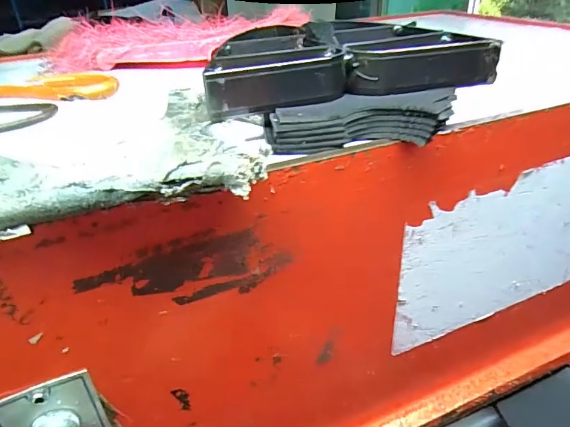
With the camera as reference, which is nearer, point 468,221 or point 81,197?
point 81,197

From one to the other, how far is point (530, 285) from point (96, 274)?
0.432 m

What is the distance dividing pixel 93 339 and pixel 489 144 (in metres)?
0.314

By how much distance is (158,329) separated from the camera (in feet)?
0.929

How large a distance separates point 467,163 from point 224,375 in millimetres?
251

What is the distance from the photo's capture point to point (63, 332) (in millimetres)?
254

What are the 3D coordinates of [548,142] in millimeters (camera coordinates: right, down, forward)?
(222, -60, 356)

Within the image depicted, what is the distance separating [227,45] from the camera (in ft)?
1.217

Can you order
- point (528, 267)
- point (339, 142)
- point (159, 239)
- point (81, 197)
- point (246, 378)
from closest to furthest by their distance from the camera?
point (81, 197), point (159, 239), point (339, 142), point (246, 378), point (528, 267)

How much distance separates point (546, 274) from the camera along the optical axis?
0.462 meters

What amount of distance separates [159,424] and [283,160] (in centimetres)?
22.7

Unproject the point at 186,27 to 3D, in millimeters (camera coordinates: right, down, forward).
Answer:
(-137, -259, 587)

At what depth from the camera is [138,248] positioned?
0.249 meters

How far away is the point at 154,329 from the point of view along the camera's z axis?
282 millimetres

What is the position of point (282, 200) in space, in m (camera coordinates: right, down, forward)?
(-0.002, -0.009, 0.271)

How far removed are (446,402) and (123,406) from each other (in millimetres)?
353

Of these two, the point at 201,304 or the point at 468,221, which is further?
the point at 468,221

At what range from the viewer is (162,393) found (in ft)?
1.018

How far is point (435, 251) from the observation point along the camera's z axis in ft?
1.191

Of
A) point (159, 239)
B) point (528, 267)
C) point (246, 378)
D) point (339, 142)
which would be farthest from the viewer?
point (528, 267)

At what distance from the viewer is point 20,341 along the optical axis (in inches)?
9.70

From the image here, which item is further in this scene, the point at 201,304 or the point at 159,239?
the point at 201,304

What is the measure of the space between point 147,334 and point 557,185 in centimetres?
37.5
